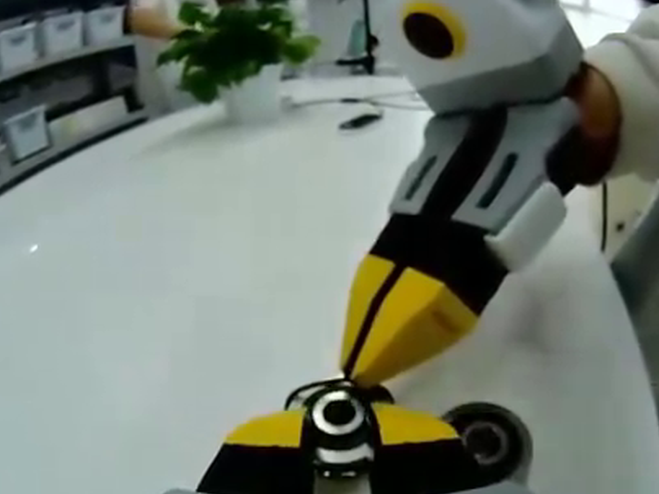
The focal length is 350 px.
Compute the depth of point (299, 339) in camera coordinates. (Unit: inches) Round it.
Its depth is about 7 in.
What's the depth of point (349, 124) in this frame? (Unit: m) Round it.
It's 0.58 m away.
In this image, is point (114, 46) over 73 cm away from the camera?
Yes
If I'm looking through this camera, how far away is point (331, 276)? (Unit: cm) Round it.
Close to 23 cm.
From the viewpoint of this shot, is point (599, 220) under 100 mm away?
No
